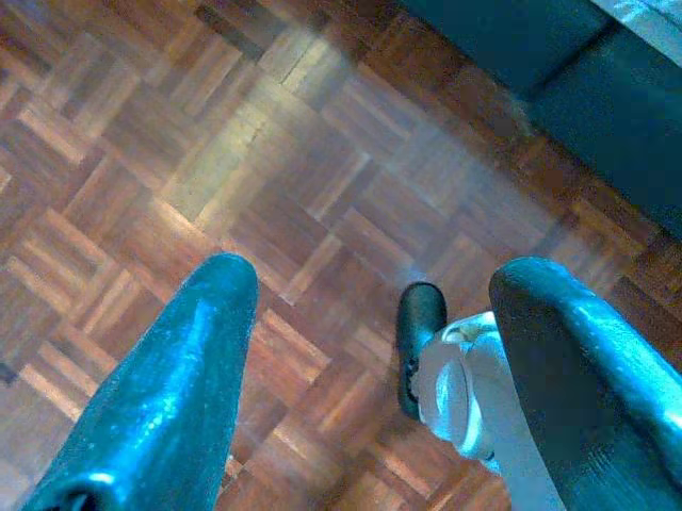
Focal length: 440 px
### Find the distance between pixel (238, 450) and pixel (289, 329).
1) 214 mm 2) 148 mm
1)

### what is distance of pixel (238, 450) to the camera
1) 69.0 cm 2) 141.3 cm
1)

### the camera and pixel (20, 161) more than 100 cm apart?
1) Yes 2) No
2)

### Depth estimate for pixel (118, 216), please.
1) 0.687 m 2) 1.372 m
1)

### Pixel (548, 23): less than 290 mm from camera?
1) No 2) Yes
1)

